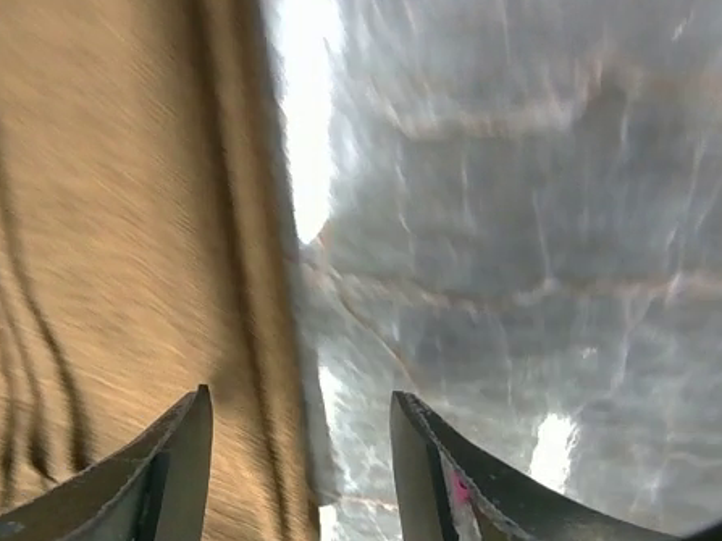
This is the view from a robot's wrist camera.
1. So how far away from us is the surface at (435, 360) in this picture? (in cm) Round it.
Approximately 15cm.
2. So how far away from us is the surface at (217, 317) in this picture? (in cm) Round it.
Approximately 16cm.
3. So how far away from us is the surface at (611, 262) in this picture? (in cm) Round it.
Approximately 13cm.
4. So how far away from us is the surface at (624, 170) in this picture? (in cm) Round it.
Approximately 12cm.
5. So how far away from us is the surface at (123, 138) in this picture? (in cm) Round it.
Approximately 14cm.
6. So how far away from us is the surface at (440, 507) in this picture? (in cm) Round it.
Approximately 9cm.
